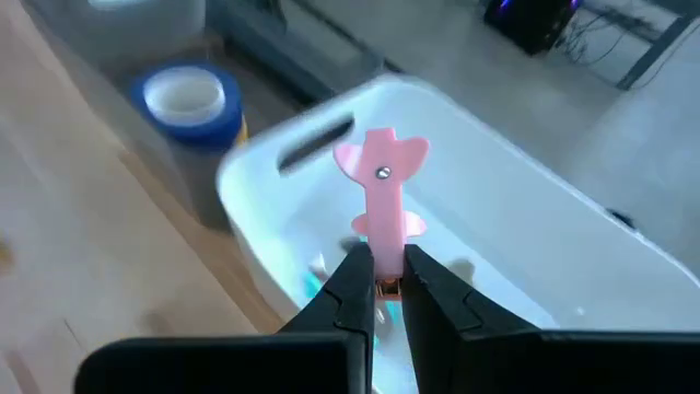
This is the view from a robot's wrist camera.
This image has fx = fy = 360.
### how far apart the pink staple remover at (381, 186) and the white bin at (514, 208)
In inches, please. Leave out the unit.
5.1

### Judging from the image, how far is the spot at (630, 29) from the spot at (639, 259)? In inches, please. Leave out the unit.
119.4

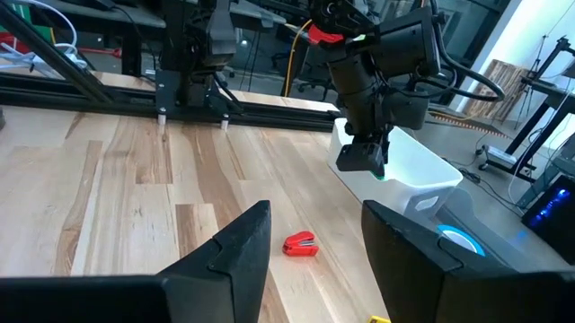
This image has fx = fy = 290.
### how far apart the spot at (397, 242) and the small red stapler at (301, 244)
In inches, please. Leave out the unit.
10.5

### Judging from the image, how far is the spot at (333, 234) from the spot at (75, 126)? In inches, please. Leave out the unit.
15.8

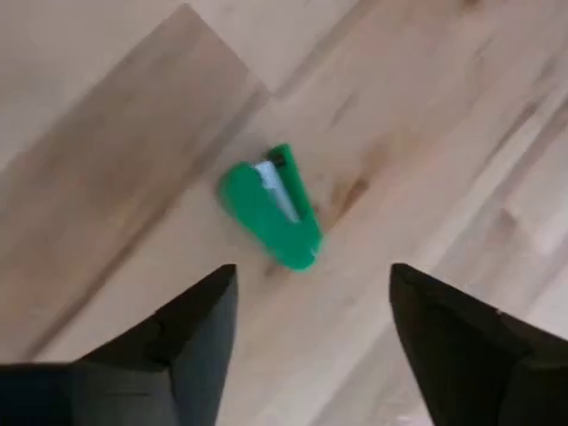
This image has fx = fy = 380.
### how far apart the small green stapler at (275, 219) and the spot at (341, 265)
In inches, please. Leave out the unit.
1.5

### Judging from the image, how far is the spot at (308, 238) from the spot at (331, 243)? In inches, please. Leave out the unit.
0.8

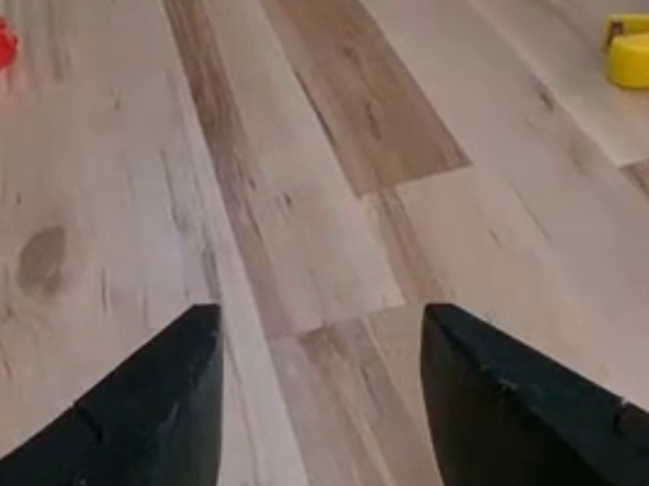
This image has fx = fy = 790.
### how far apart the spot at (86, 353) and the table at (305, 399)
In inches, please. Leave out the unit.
2.7

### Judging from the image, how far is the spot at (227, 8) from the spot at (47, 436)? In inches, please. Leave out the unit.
13.0

